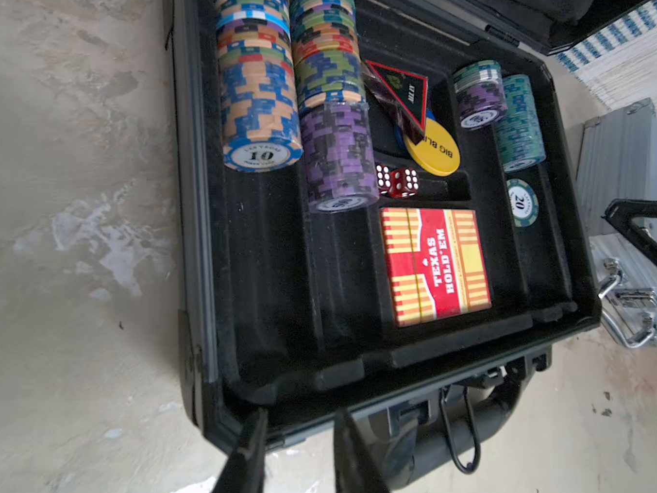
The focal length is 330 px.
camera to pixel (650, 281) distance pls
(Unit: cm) 37.7 cm
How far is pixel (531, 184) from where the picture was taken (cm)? 30.5 cm
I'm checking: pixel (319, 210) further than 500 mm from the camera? No
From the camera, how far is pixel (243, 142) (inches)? 5.5 in
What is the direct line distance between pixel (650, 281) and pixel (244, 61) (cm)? 46.1 cm
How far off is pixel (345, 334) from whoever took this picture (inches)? 7.3 in
